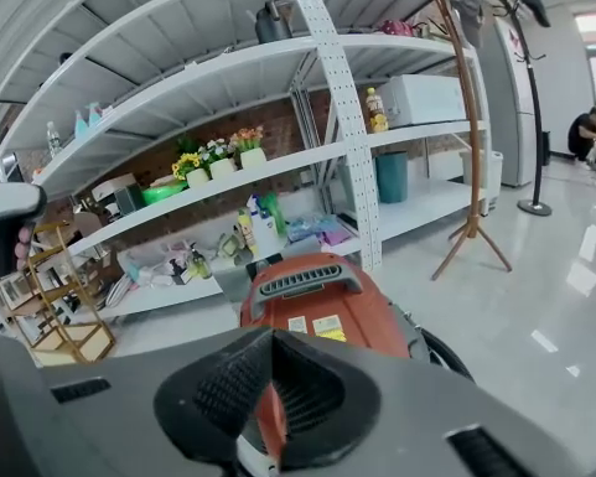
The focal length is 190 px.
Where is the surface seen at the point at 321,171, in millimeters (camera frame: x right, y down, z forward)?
(154, -423, 1158)

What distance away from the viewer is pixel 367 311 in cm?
21.2

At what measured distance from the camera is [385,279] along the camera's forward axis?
33.01 inches

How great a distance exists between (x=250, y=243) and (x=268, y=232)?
0.435 ft

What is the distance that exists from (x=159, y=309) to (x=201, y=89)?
1.28 metres

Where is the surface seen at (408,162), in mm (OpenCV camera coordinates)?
(943, -630, 1439)

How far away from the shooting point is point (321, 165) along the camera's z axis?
1.12 m

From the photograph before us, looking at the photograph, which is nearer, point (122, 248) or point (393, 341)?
point (393, 341)

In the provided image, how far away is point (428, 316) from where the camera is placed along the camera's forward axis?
1.984 ft

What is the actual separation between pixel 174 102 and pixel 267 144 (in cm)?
67.0

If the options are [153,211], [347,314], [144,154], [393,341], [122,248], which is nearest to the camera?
[393,341]

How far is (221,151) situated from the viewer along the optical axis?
30.47 inches

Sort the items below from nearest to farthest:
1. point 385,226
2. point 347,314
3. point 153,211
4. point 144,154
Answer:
1. point 347,314
2. point 153,211
3. point 385,226
4. point 144,154

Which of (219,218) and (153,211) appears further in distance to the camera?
(219,218)

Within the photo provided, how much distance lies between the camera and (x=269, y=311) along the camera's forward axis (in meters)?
0.24

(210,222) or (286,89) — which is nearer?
(286,89)

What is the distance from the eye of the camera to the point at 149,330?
0.83m

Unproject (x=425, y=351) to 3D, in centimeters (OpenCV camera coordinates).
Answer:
(18.4, 15.8, 22.2)

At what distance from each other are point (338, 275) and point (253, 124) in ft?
4.17

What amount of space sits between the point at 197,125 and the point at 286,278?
4.200 feet

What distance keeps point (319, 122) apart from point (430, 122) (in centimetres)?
71.4

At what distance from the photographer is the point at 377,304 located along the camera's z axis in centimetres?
22.5

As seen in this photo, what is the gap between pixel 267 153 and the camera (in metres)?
1.23
